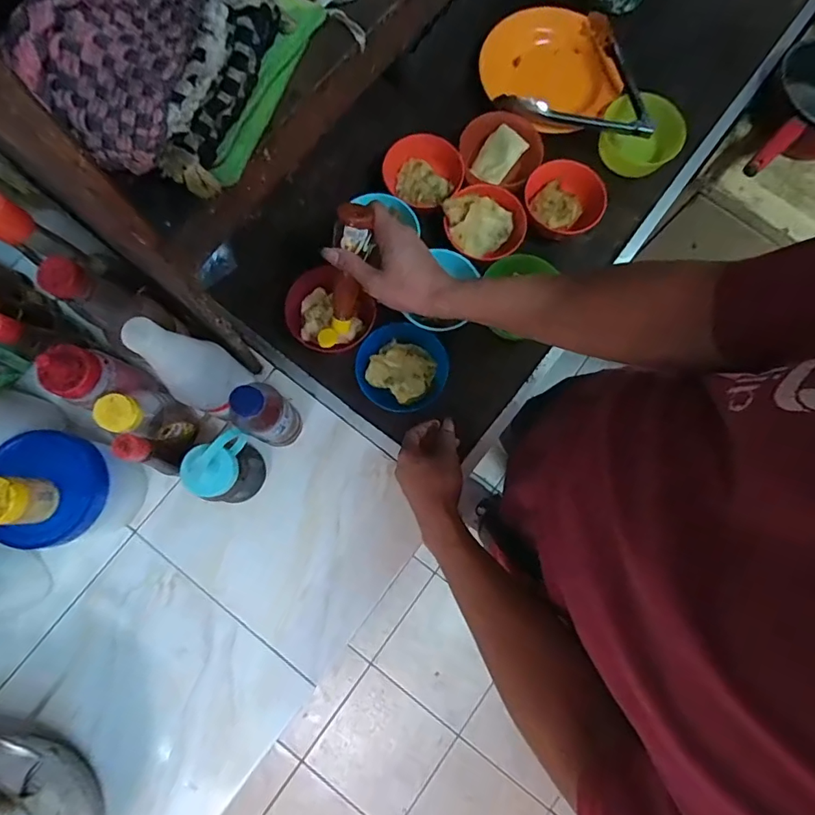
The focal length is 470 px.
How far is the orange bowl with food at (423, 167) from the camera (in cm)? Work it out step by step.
Endpoints: (381, 170), (465, 170)
Real span ~ 11.9 cm
Apparent span = 465 - 381 = 84 px
Distance from the camera = focal length * real span / apparent span = 470 * 11.9 / 84 = 66.6 cm
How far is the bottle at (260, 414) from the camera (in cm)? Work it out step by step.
Endpoints: (229, 416), (300, 416)
Real span ~ 8.4 cm
Apparent span = 300 - 229 = 71 px
Distance from the camera = focal length * real span / apparent span = 470 * 8.4 / 71 = 55.6 cm
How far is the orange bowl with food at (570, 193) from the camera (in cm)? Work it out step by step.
Endpoints: (523, 199), (607, 199)
Real span ~ 11.9 cm
Apparent span = 607 - 523 = 84 px
Distance from the camera = focal length * real span / apparent span = 470 * 11.9 / 84 = 66.6 cm
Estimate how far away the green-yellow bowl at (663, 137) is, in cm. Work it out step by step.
Endpoints: (599, 135), (687, 135)
Real span ~ 12.8 cm
Apparent span = 687 - 599 = 88 px
Distance from the camera = focal length * real span / apparent span = 470 * 12.8 / 88 = 68.4 cm
